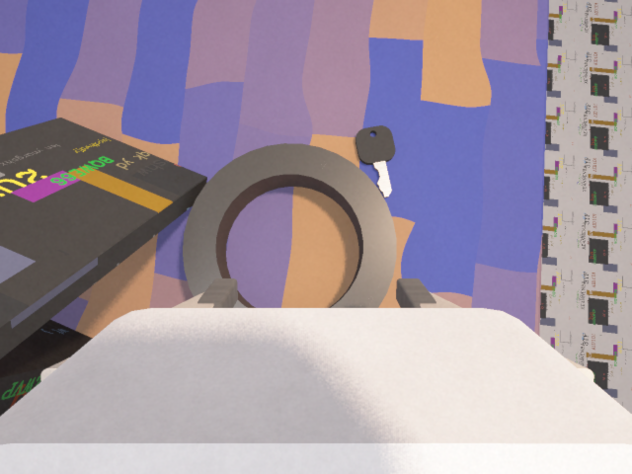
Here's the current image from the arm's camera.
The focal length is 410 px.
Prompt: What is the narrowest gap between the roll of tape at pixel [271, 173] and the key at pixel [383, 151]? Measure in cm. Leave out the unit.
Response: 0.6

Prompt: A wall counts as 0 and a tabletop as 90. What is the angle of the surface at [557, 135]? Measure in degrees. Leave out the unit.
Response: 90

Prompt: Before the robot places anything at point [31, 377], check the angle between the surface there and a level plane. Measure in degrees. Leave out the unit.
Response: 90

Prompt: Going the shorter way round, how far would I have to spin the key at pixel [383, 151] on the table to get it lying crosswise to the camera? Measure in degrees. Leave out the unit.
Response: 80

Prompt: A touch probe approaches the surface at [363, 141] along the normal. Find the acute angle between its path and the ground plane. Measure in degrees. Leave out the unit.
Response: 90

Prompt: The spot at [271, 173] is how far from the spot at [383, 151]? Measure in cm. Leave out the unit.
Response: 6.9

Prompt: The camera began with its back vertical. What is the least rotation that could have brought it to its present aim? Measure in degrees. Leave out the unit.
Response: 81

